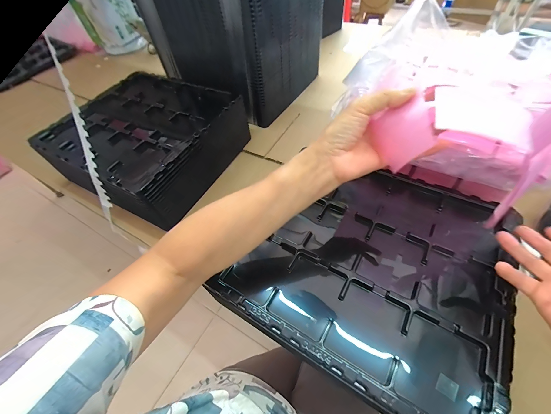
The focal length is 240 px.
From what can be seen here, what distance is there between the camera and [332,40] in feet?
3.141

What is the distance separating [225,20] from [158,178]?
0.356 metres

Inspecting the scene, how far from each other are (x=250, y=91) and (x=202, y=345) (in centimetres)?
99.5

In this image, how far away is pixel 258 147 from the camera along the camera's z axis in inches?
25.21

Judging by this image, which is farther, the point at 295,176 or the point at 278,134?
the point at 278,134

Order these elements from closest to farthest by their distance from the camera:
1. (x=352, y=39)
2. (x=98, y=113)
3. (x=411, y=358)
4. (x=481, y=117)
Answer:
(x=481, y=117), (x=411, y=358), (x=98, y=113), (x=352, y=39)

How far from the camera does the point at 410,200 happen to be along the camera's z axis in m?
0.508

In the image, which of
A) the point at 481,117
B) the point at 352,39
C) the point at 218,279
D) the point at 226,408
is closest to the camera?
the point at 226,408

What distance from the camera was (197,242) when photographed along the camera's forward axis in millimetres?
270

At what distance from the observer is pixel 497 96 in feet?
1.437

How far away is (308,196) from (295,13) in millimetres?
539

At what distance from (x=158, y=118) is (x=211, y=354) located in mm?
946

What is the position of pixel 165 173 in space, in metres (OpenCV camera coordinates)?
(-0.204, -0.062, 0.450)

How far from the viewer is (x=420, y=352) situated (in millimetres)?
510

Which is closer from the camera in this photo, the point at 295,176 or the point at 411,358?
the point at 295,176

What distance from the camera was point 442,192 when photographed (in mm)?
405

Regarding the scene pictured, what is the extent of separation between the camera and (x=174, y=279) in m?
0.273

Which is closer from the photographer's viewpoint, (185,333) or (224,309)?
(185,333)

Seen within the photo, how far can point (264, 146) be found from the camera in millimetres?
638

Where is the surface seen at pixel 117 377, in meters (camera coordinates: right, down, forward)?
(-0.138, 0.148, 0.212)

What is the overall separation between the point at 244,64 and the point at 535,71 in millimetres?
549

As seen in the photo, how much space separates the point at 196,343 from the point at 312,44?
1.165 m

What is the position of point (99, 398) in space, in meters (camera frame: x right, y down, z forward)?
(-0.141, 0.154, 0.195)
